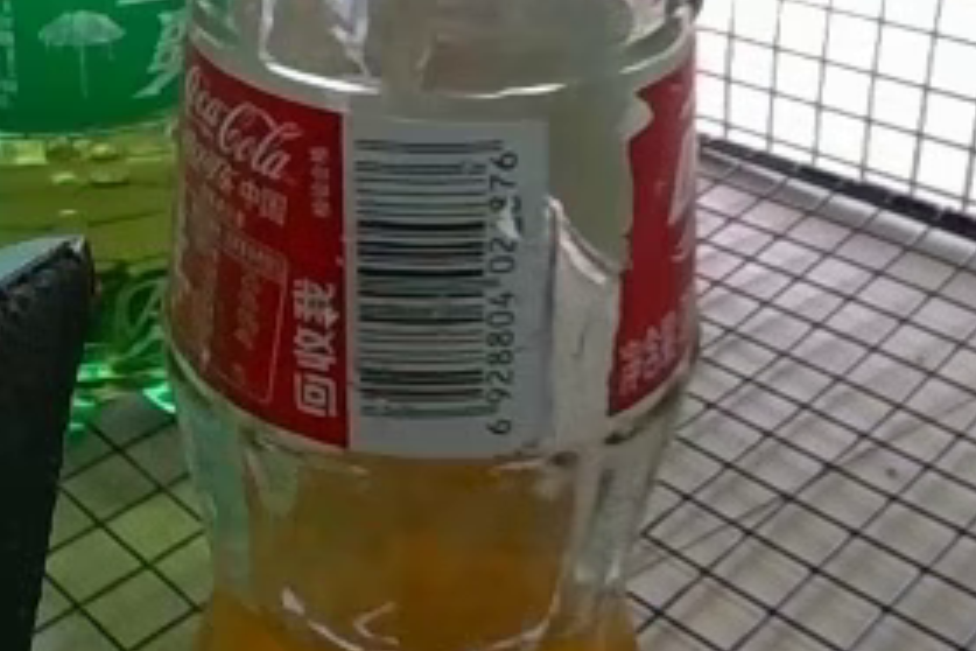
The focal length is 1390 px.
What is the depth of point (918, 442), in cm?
24.9
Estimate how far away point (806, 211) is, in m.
0.328
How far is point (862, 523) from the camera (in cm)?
22.9
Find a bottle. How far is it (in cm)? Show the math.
Pixel: (432, 281)
Opposite edges: (185, 147), (695, 152)
Size in pixels = √((695 − 185)² + (152 − 147)²) = 510 px
True size ≈ 4.8 cm
Depth = focal length × true size ÷ size in pixels = 1390 × 4.8 ÷ 510 = 13.1 cm
